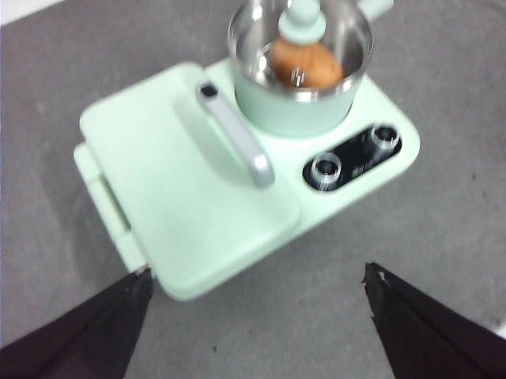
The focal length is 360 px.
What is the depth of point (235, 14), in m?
0.398
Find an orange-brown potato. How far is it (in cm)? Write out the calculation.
Position in the image: (313, 58)
Opposite edges: (269, 59), (342, 70)
Span in the image = sqrt((342 - 269)**2 + (70 - 59)**2) = 74 px
Physical span ~ 8.2 cm
Distance from the camera = focal length * physical span / span in the image = 360 * 8.2 / 74 = 39.9 cm
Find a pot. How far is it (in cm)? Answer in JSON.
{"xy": [292, 112], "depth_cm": 38.9}
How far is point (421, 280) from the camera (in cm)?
43.0
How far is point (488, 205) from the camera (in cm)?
46.6
